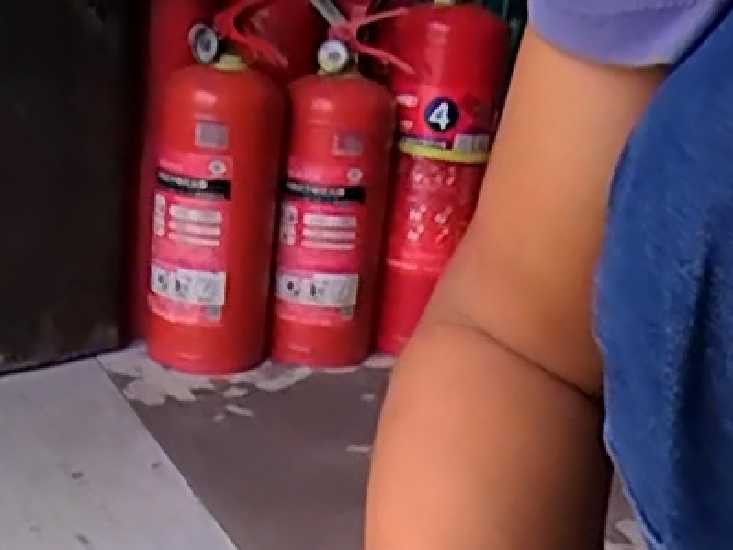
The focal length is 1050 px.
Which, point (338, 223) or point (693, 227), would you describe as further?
point (338, 223)

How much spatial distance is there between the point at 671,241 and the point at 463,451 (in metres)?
0.130

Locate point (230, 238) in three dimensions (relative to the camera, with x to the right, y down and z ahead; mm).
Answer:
(-139, -38, 1066)

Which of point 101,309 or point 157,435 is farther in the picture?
point 101,309

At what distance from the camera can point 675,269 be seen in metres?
0.219

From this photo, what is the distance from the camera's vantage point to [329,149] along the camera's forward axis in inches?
42.39

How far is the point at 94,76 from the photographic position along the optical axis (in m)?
1.045

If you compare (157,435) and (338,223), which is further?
(338,223)

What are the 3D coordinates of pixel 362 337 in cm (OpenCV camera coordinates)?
(-0.5, 7.0, 117.9)

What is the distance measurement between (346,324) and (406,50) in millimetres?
304

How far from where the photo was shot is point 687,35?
0.248 meters

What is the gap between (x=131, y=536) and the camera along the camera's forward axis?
2.508ft

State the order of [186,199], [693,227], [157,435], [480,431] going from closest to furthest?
[693,227] < [480,431] < [157,435] < [186,199]

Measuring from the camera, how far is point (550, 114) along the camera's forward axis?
30.0 cm

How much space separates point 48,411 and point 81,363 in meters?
0.121

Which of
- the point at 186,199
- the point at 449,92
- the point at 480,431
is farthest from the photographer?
the point at 449,92

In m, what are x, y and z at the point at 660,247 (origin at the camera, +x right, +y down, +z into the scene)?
(0.061, -0.006, 0.225)

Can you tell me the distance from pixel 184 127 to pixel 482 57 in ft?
1.118

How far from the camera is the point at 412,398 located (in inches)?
14.11

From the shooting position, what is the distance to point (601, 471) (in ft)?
1.200

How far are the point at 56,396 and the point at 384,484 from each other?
0.741 metres

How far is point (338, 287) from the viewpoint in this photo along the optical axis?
1.139 meters

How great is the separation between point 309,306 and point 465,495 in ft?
2.717
